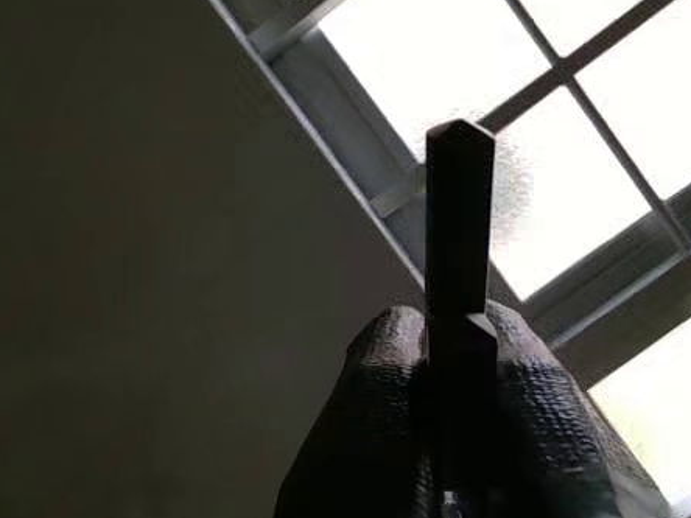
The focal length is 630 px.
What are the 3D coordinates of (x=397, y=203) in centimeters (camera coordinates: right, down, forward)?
(4.3, -4.6, 52.2)

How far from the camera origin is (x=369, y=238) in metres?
0.467

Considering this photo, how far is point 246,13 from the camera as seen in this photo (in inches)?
21.40

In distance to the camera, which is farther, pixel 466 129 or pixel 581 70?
pixel 581 70

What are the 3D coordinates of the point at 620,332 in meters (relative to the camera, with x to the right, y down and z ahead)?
(0.235, 0.062, 0.521)

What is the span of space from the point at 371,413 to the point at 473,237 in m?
0.024

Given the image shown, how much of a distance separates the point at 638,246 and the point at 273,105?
0.326 meters

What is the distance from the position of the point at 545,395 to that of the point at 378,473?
0.83 inches

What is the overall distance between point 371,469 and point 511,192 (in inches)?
20.20

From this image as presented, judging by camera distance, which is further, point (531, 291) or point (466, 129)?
point (531, 291)

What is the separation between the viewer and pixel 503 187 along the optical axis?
21.58 inches

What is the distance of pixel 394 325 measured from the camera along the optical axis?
3.45 inches

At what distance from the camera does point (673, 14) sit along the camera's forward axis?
51.8 cm

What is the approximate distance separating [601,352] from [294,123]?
12.49 inches

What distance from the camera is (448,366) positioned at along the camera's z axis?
7.1 centimetres

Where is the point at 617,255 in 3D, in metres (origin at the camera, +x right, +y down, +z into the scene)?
(0.234, -0.003, 0.529)

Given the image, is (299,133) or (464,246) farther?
(299,133)

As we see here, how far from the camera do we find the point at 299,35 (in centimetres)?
54.3

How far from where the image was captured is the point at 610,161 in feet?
1.740

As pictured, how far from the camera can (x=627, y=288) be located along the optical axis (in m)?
0.522

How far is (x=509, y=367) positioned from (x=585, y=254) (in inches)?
19.65
